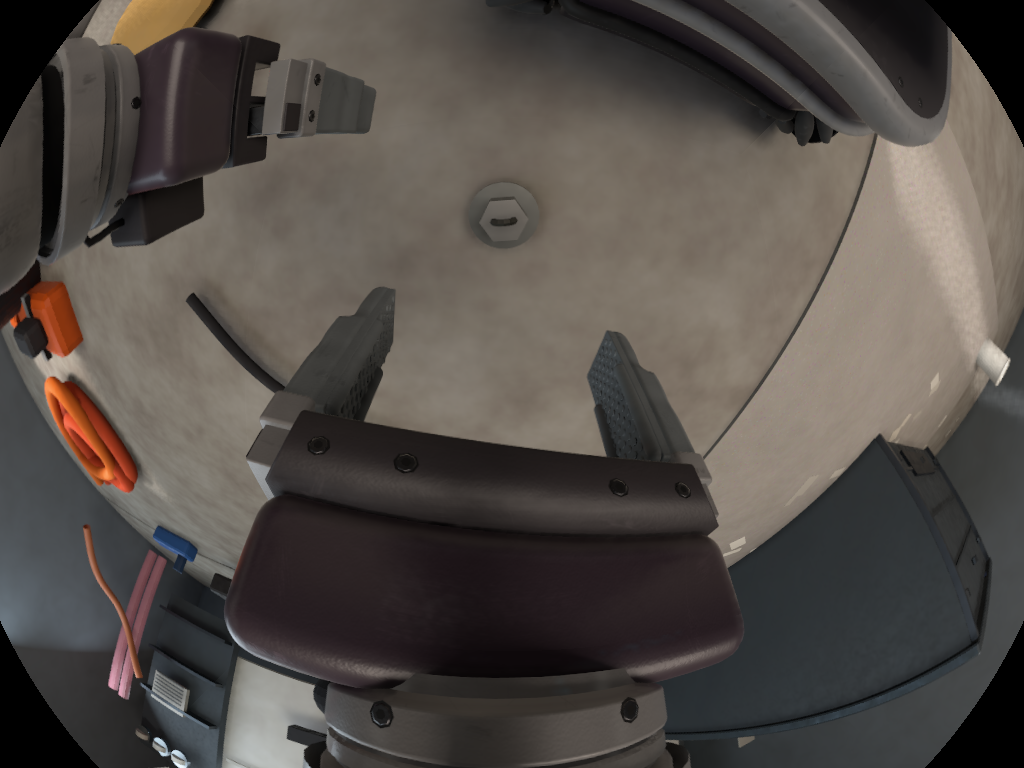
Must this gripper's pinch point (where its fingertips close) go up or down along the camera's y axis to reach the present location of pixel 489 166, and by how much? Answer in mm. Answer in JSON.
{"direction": "up", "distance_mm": 217}

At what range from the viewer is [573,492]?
0.064 meters

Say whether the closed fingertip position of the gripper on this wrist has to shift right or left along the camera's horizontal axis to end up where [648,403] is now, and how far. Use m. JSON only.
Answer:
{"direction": "right", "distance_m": 0.054}

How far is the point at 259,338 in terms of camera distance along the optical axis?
44.6cm

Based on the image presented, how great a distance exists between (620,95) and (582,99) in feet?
0.145

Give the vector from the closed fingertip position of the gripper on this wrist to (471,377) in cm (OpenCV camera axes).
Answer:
(-5.4, 1.3, 35.4)

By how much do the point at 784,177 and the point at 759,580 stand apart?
1.537 m

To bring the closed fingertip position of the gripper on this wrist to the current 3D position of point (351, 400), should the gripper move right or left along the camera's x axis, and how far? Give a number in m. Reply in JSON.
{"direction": "left", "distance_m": 0.045}

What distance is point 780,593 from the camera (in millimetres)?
899

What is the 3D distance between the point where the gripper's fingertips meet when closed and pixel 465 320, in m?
0.305

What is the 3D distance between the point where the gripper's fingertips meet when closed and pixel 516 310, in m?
0.295

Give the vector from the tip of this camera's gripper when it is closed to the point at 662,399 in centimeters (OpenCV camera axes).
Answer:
(6.1, 2.8, -3.6)

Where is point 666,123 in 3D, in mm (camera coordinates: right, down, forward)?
(176, -297, 279)

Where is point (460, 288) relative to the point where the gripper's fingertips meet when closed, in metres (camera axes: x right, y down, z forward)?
(-0.059, -0.099, 0.264)

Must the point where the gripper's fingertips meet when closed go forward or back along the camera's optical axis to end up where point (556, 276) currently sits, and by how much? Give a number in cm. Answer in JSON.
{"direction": "forward", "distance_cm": 25.6}

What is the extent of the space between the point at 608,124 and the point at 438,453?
0.392m

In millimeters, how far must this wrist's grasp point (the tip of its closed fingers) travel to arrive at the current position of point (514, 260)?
274

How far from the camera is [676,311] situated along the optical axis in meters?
0.437

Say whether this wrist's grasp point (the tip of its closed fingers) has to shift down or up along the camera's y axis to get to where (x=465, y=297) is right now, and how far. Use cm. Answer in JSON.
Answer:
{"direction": "up", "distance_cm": 8.9}

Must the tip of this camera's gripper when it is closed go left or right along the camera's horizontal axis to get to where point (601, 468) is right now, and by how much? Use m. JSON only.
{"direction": "right", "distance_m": 0.025}
